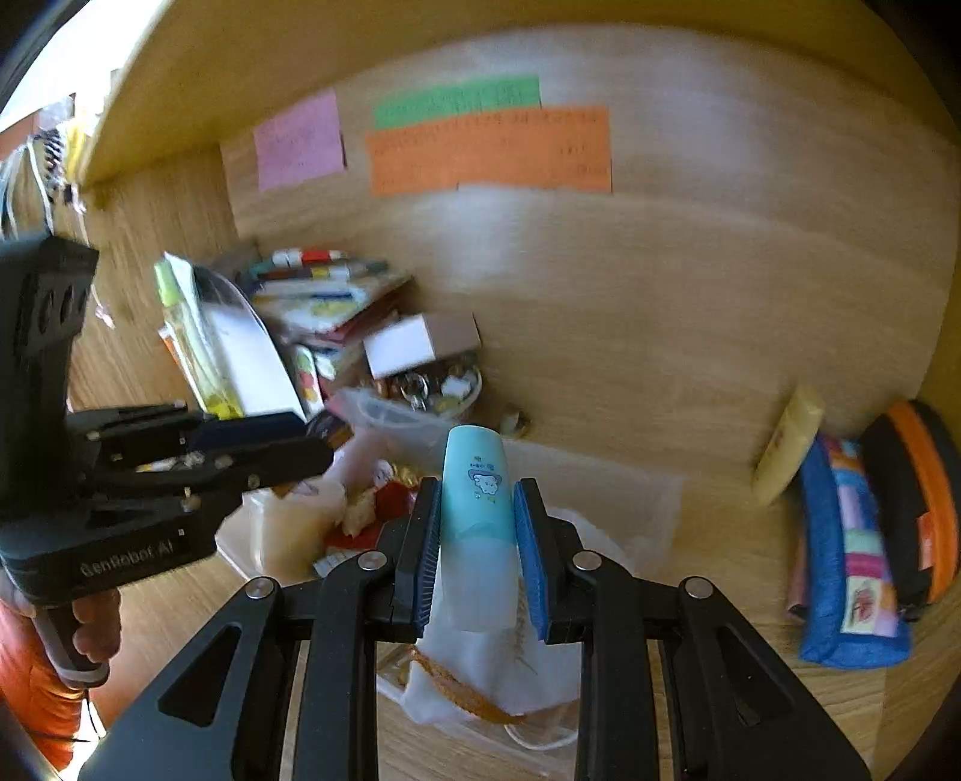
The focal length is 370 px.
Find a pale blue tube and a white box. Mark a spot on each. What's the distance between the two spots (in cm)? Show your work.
Pale blue tube: pixel (478, 538), depth: about 10.7 cm
White box: pixel (418, 340), depth: about 27.6 cm
Offset across the image: about 9.7 cm
Depth offset = 27.6 - 10.7 = 16.9 cm
Total distance = sqrt(offset across the image^2 + depth offset^2) = sqrt(9.7^2 + 16.9^2) = 19.5 cm
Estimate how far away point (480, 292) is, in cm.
31.1
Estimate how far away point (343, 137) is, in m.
0.270
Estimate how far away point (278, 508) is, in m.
0.191
